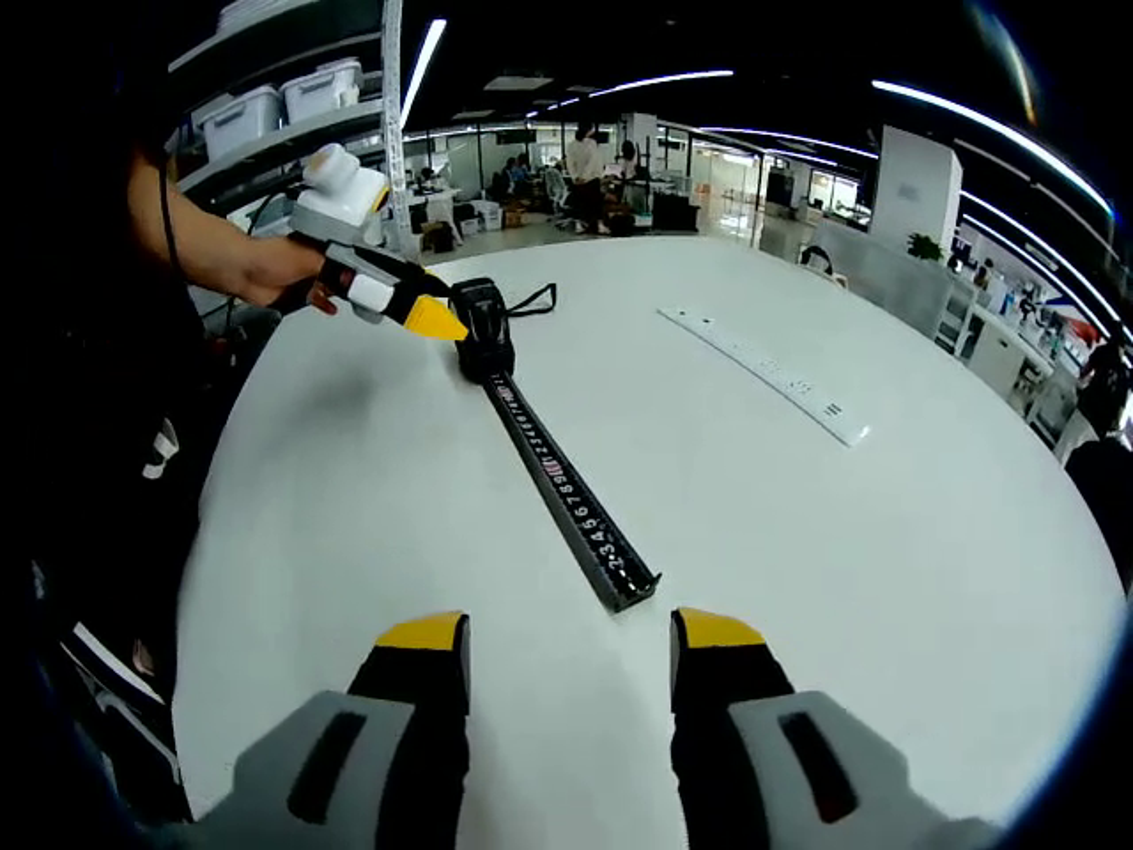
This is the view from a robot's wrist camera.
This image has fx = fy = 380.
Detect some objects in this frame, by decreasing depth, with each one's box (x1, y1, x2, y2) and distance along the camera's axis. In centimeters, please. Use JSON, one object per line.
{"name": "white plastic storage bin", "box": [471, 200, 503, 232], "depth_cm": 423.6}
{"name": "white power strip", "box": [659, 308, 869, 448], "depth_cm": 30.2}

